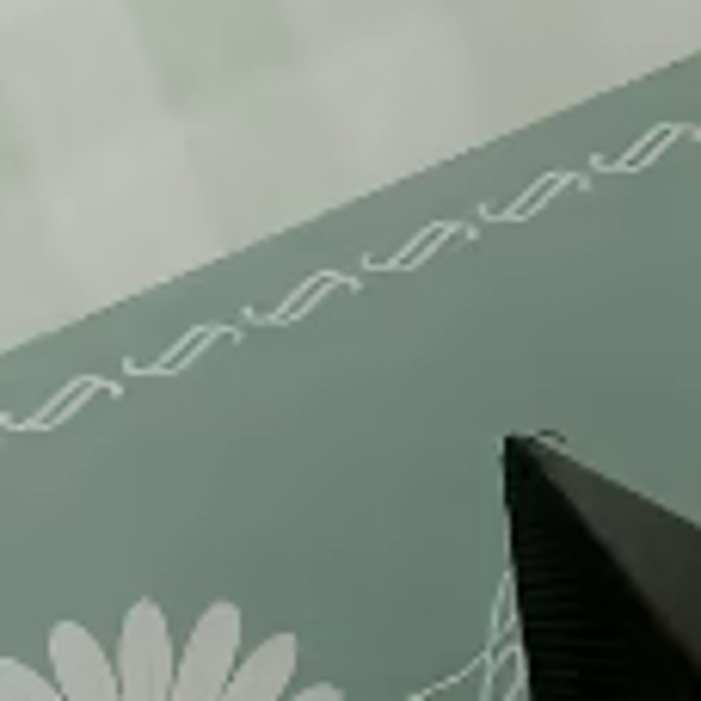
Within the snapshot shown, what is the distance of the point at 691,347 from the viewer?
41.9cm

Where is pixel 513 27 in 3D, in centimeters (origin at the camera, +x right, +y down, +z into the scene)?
(4.3, -8.6, 39.3)

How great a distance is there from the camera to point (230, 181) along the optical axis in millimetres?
381

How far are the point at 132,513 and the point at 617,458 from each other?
0.135 m

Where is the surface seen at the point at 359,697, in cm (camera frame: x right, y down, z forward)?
(0.2, 9.5, 41.0)

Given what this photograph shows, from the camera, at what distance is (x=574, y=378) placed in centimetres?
41.2

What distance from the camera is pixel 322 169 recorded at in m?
0.386

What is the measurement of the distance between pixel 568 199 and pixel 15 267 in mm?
149

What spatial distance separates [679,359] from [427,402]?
0.073 meters

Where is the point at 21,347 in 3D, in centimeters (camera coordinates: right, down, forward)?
(-8.4, -0.1, 37.4)

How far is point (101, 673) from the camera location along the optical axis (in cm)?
39.2

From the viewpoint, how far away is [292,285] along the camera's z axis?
0.389 meters

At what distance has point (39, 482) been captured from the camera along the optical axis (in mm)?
380

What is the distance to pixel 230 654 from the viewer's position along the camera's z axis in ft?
1.311

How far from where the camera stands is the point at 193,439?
389 mm

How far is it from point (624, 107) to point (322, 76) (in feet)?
0.276

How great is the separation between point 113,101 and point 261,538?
0.400 feet

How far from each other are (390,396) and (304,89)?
0.085m
